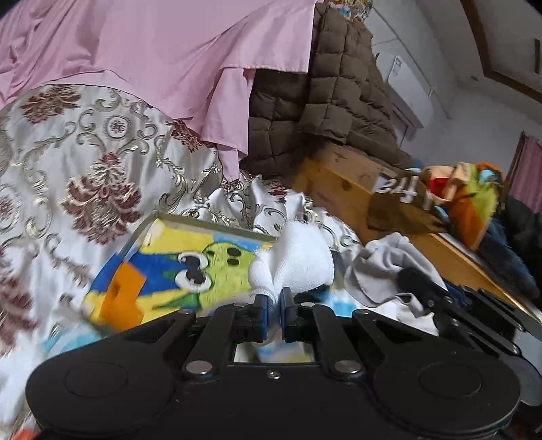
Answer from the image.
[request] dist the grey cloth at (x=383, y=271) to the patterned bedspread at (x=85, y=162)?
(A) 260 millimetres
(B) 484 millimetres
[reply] B
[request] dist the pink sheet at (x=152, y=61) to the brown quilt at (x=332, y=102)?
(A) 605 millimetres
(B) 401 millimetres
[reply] A
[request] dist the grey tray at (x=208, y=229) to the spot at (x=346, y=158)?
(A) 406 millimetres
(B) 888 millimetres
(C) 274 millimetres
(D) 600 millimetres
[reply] A
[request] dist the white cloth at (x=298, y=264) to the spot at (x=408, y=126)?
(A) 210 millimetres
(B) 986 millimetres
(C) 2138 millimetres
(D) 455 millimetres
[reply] C
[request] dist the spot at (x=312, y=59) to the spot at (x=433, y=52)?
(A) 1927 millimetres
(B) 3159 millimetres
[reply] A
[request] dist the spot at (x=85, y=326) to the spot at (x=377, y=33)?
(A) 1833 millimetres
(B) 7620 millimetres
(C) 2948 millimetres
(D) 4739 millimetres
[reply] A
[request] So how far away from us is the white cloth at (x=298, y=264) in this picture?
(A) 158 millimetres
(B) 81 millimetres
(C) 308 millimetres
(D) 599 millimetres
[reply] A
